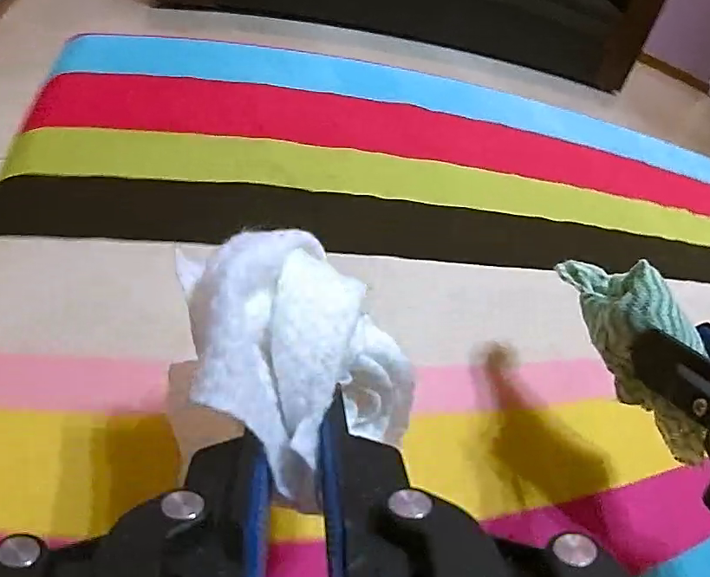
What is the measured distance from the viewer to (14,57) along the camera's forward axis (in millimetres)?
1018

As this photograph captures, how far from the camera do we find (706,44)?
2630mm

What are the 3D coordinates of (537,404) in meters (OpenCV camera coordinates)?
(0.082, 0.051, 0.225)

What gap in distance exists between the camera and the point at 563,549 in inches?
2.69

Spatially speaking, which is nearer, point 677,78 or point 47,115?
point 47,115

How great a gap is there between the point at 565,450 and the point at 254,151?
0.706ft

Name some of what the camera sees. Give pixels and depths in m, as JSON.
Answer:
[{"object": "crumpled white paper towel", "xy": [289, 343], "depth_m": 0.101}, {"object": "striped rug", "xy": [386, 153], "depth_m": 0.313}]

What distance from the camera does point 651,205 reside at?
39.5cm

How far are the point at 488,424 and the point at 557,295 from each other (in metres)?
0.10

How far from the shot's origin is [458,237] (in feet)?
0.92

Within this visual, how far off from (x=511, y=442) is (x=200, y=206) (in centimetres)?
17.3

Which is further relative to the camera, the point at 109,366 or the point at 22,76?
the point at 22,76

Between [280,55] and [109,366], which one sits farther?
[280,55]

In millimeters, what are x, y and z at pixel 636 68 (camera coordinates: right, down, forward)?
(1634, -1221, 2553)

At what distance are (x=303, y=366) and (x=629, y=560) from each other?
184 mm

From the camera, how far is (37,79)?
0.98 meters

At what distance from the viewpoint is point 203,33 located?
131.2 cm

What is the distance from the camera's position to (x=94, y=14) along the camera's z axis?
4.122 ft
